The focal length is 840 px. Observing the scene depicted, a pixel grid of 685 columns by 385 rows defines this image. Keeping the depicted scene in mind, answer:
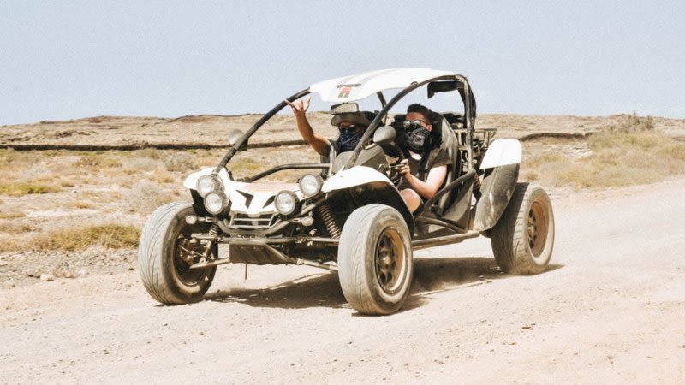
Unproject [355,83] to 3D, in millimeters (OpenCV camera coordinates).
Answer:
(126, -1034, 7977)

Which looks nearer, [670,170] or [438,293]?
[438,293]

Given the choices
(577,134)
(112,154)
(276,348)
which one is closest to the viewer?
(276,348)

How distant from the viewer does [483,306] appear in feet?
23.4

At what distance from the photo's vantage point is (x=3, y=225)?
15039 millimetres

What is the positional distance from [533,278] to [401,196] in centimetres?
220

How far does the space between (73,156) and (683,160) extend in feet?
105

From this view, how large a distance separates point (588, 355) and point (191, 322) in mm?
3282

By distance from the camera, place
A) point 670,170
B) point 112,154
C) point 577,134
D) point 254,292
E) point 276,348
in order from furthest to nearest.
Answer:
point 577,134, point 112,154, point 670,170, point 254,292, point 276,348

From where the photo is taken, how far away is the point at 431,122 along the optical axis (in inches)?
340

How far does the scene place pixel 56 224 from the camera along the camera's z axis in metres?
16.1

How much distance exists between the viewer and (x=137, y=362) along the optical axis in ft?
18.9

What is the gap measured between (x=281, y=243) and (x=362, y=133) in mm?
1612

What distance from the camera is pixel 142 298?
28.5ft

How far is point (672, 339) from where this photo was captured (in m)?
5.59

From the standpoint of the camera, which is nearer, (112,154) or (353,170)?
(353,170)

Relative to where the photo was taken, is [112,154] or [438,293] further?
[112,154]

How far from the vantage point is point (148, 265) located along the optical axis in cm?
750

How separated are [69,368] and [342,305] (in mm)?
2671

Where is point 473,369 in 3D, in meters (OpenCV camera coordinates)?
(0.79, 1.07, 5.08)

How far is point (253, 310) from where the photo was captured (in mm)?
7449

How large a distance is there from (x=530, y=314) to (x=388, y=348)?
4.99 feet

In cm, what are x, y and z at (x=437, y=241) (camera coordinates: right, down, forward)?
(93, 48, 819)
